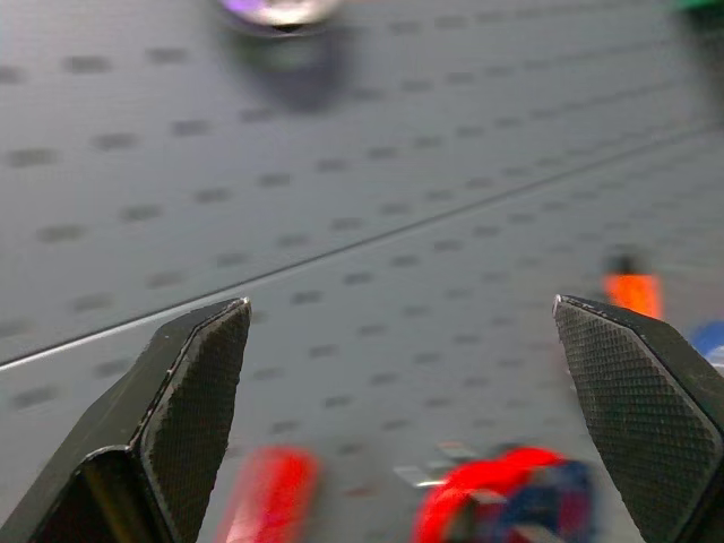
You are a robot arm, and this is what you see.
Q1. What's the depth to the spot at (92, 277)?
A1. Approximately 0.195 metres.

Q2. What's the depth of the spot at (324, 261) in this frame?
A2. It's roughly 0.242 metres from the lens.

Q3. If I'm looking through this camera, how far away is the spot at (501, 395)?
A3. Looks like 0.311 metres.

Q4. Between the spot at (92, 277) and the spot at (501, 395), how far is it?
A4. roughly 0.261 metres

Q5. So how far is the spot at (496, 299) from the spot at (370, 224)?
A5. Straight line: 0.108 metres.

